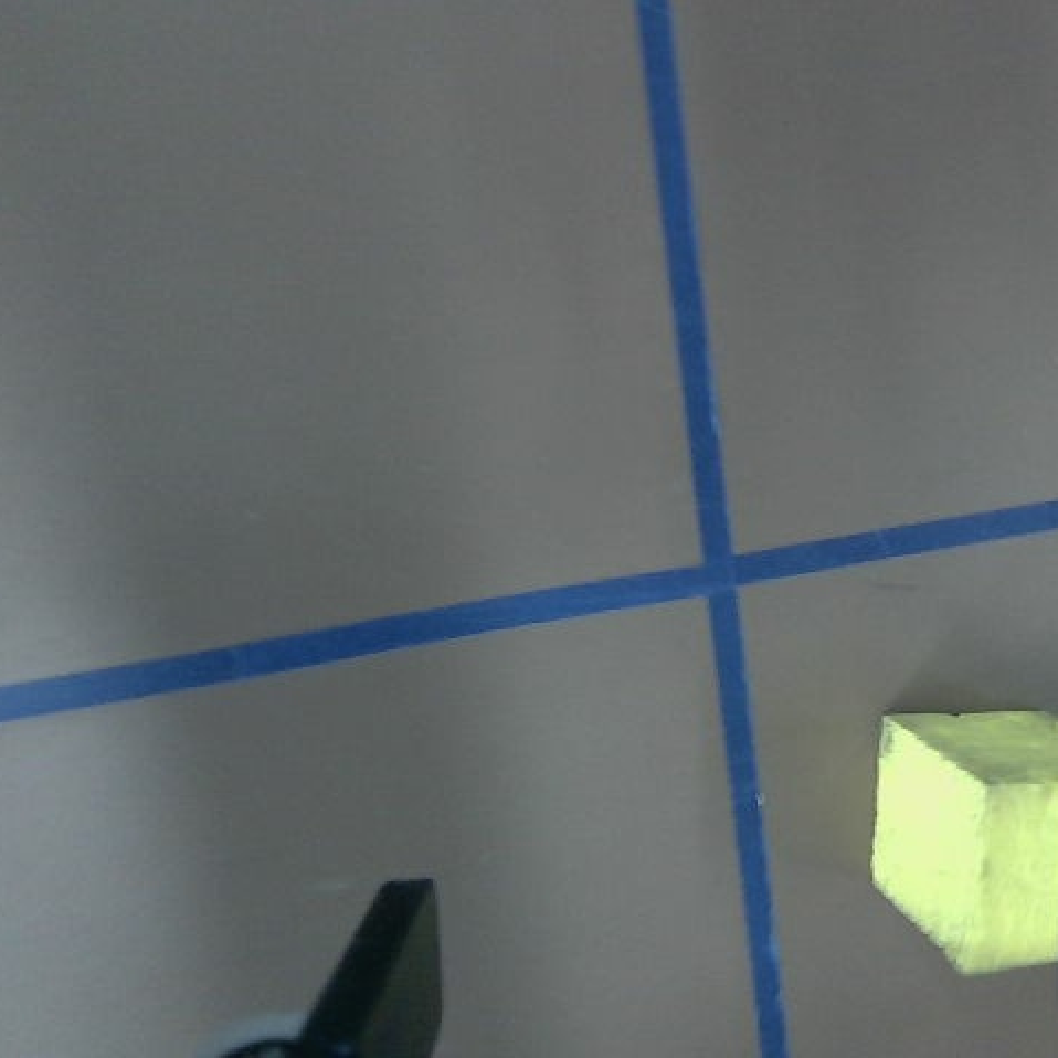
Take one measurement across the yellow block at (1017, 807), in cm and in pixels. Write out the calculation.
True span ≈ 8.3 cm
Edges: (1017, 712), (1017, 966)
Span in the image = 966 − 712 = 254 px
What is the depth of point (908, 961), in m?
0.362
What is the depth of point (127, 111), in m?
0.263
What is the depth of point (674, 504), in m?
0.314
